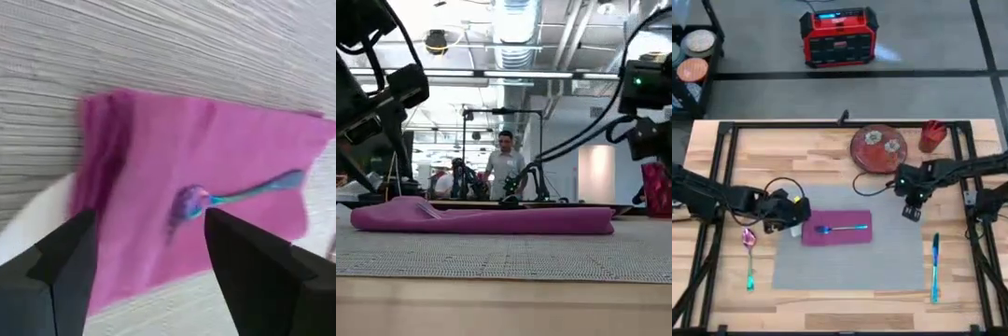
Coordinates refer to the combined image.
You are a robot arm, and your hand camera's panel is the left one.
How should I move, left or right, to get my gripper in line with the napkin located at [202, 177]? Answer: Right for the napkin located at [202, 177].
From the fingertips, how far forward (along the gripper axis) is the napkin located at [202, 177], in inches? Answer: Approximately 2.9 inches.
